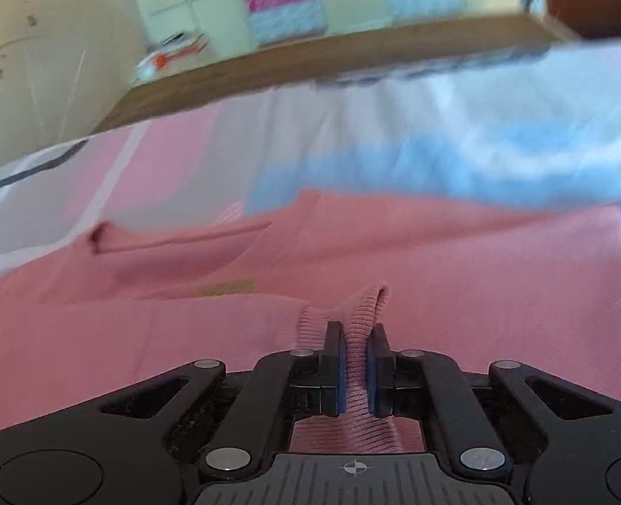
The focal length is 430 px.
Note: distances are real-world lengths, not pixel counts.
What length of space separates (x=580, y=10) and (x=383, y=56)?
6.789ft

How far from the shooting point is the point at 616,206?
0.197 metres

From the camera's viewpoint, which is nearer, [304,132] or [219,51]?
[304,132]

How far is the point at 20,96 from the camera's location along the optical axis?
1.208 m

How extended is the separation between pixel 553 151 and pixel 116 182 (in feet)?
1.257

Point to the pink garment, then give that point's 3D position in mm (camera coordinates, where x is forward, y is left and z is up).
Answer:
[472,280], at (194, -76, -14)

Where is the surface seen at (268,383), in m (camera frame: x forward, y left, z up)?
(0.084, 0.009, -0.026)

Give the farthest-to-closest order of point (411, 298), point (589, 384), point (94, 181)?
1. point (94, 181)
2. point (411, 298)
3. point (589, 384)

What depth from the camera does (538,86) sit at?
0.317m

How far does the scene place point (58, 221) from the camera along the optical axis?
14.76 inches

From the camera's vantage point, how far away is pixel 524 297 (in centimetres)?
17.9

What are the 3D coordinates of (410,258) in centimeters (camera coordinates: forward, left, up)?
(21.5, -5.1, -0.3)

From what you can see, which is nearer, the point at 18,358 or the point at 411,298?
the point at 411,298

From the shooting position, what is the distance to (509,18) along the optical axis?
57.10 inches

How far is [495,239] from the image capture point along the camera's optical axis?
20.7cm

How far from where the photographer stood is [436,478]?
0.053 meters

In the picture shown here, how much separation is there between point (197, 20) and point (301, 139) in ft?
7.286

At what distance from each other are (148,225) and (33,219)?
0.188 meters
